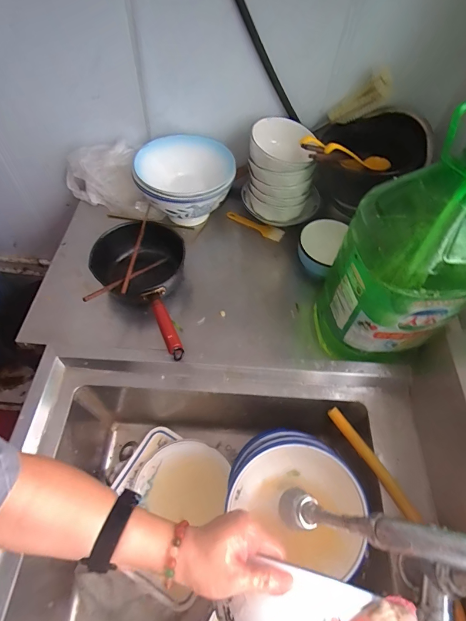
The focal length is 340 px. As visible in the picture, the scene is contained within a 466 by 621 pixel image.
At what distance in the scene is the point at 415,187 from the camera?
426 mm

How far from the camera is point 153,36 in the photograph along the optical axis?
70.2cm

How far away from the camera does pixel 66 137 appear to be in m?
0.957

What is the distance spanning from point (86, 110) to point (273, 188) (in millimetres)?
519

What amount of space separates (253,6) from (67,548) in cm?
86.3

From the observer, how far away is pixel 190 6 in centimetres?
68.8

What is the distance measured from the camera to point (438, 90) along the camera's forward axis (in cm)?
83.6

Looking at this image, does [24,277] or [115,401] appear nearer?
[115,401]

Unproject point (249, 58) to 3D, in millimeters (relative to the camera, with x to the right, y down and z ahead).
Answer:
(40, -583, 792)

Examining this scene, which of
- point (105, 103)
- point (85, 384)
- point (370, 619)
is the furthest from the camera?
point (105, 103)

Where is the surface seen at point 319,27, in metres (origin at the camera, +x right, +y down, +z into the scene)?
(0.170, -0.552, 0.665)

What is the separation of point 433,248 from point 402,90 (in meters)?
0.644

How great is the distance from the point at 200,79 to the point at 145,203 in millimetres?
330

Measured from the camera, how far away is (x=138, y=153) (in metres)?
0.803

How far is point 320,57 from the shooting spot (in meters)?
0.707

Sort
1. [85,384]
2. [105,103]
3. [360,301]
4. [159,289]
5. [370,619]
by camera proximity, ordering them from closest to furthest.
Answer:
[370,619] < [360,301] < [85,384] < [159,289] < [105,103]

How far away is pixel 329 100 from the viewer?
0.772m

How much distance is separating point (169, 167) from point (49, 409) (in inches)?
23.20

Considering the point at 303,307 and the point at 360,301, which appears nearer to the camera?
the point at 360,301

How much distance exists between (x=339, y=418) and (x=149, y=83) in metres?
0.820

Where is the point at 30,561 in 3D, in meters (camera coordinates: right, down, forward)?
(-0.347, 0.432, 0.580)

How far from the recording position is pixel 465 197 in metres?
0.391

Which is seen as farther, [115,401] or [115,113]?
[115,113]
